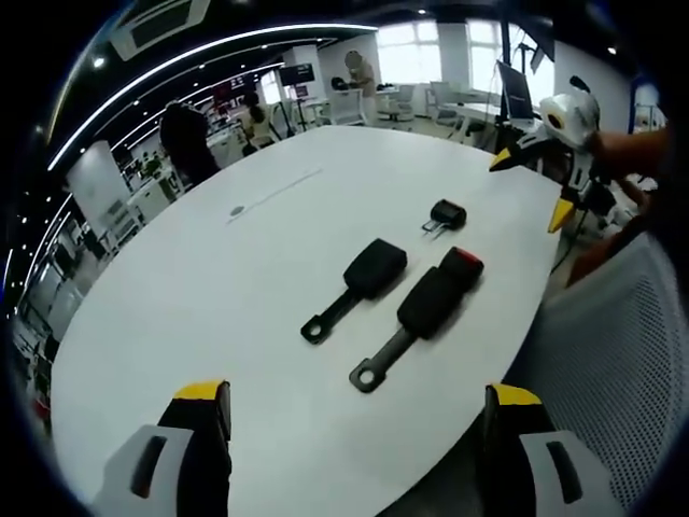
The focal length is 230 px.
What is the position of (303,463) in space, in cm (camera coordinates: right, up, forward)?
(-5.1, -18.6, 16.3)

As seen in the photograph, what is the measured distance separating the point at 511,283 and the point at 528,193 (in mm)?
310

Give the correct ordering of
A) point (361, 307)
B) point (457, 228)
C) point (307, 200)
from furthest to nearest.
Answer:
point (307, 200) → point (457, 228) → point (361, 307)

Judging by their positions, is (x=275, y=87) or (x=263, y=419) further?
(x=275, y=87)

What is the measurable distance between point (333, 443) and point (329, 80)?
13.035 feet

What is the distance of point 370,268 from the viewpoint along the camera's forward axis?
0.276 m

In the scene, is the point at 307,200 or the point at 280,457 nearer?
the point at 280,457

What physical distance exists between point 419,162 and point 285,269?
434 millimetres

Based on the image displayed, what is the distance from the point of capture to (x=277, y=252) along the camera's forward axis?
14.18 inches

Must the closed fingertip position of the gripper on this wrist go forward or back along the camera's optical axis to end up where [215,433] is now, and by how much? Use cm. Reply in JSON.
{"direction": "back", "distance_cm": 5.7}

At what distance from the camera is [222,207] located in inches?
20.38

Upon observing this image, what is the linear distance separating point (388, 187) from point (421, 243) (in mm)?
179

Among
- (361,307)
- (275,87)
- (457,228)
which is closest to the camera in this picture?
(361,307)

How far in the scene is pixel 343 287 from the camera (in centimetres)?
29.6

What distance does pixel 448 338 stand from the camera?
0.231 m

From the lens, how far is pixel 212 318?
0.290 meters

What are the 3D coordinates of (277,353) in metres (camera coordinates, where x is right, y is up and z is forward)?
(-0.091, -0.093, 0.246)

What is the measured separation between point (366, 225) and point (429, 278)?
163 millimetres

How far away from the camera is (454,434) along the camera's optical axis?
164 millimetres

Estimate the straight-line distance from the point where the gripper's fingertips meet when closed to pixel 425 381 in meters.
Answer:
0.124

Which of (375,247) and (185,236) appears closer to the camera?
(375,247)

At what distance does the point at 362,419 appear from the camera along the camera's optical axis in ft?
0.624

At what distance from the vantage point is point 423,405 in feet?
0.625

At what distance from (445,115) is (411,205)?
3.293m

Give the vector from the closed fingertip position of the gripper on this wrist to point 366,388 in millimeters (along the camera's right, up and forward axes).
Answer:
(9, -56, 93)

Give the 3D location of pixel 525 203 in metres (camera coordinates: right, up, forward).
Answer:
(0.371, 0.154, 0.373)

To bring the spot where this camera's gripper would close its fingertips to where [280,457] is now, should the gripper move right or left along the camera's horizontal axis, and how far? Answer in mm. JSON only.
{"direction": "left", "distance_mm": 79}
